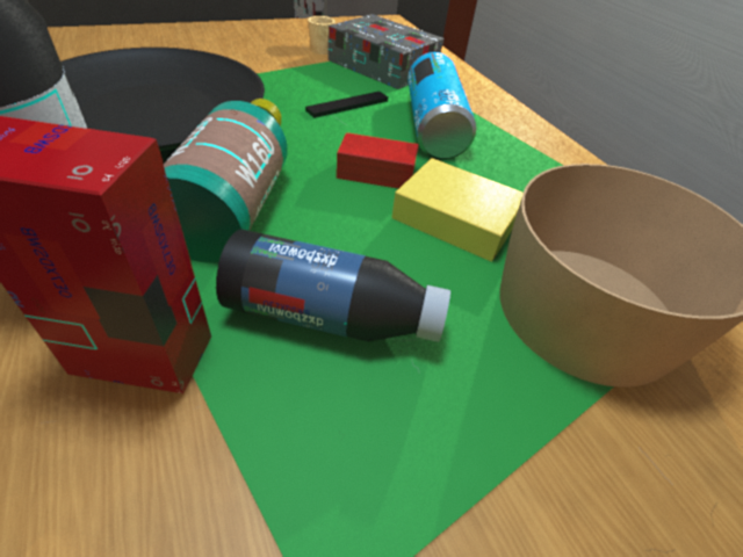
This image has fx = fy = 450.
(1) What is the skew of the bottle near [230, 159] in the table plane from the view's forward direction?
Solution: roughly 3 deg
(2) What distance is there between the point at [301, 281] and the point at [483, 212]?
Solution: roughly 15.4 cm
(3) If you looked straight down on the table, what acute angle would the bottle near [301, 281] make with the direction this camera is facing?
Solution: roughly 82 deg
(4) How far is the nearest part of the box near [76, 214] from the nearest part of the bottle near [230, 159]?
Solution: roughly 5.8 cm
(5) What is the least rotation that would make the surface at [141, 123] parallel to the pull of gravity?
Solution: roughly 90 deg
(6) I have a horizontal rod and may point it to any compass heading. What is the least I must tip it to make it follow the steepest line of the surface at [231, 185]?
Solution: roughly 47 deg
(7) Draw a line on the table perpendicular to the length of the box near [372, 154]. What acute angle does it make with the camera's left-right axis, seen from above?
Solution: roughly 85 deg
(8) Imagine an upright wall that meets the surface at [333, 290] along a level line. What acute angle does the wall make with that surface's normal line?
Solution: roughly 42 deg
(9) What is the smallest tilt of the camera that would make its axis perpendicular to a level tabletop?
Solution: roughly 45 deg
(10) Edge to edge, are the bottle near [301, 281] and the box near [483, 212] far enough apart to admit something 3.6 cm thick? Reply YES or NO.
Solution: YES
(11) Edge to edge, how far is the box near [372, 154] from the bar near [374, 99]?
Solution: roughly 8.1 cm
